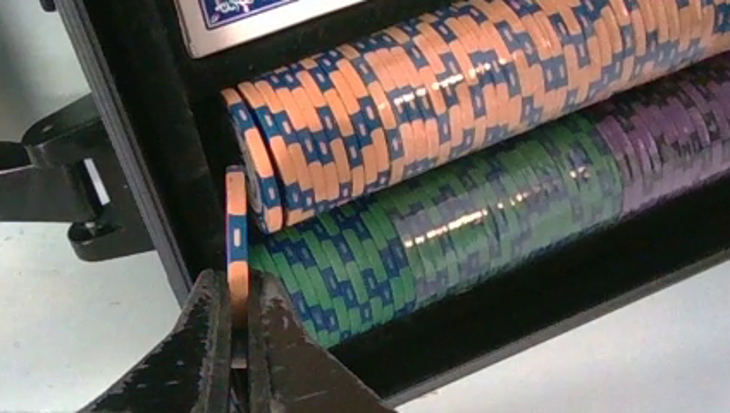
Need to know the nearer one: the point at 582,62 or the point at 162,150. point at 162,150
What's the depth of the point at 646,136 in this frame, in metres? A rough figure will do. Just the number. 0.23
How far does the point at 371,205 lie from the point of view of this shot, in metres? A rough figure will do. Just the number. 0.21
